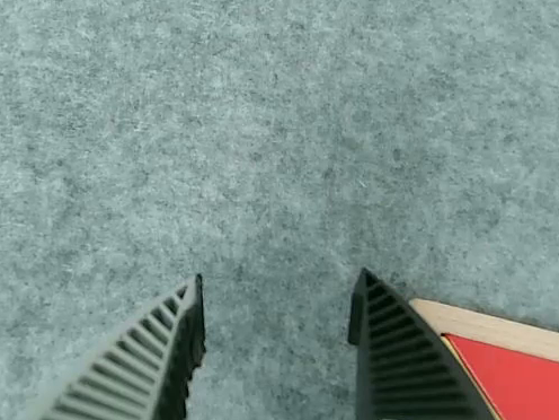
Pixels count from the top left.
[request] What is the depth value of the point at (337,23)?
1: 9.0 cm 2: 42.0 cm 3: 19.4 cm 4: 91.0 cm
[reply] 3
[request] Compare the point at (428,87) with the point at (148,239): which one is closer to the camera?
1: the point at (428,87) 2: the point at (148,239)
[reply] 2
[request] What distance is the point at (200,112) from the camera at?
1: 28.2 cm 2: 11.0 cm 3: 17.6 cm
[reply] 3
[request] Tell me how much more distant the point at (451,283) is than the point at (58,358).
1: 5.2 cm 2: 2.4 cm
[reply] 2
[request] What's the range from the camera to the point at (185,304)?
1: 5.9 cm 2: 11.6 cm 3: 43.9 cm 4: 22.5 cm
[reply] 2
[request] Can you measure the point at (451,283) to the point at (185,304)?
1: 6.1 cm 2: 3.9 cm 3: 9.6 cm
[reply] 3
